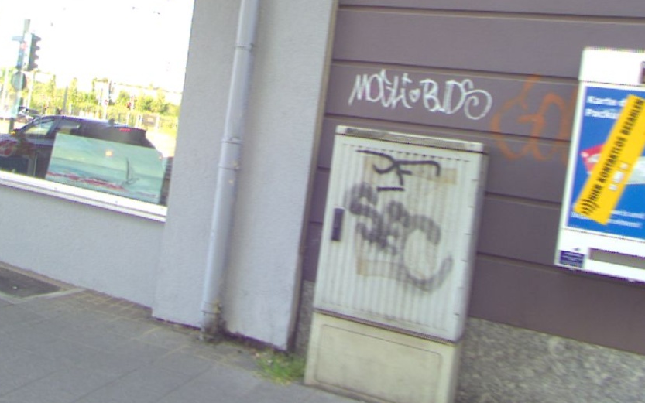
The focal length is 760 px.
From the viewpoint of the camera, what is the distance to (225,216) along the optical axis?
4653mm

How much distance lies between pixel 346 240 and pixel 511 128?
104cm

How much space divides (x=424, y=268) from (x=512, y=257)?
508 millimetres

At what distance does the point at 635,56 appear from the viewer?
12.4ft

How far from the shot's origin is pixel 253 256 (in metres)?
4.68

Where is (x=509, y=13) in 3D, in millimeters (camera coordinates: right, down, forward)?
(985, -975, 4239)

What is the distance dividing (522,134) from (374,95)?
818 millimetres

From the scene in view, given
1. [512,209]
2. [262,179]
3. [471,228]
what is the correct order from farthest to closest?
[262,179] > [512,209] > [471,228]

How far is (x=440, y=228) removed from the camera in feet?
13.2

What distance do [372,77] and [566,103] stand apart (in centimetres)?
103

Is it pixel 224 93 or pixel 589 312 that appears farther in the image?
pixel 224 93

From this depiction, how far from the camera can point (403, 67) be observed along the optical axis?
14.4ft

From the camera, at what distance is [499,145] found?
4262mm

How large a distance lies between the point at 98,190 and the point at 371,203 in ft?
8.24

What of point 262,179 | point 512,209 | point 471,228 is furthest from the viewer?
point 262,179

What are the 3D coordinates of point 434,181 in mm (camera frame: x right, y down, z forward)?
(559, -104, 4042)

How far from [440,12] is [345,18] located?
0.54 metres

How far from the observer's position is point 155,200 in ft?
17.9

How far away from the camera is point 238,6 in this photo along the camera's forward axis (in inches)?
186

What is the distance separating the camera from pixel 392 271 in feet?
13.5

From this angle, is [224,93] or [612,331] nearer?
[612,331]

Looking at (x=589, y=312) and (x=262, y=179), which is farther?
(x=262, y=179)

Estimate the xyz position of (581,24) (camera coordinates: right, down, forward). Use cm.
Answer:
(131, -88, 412)
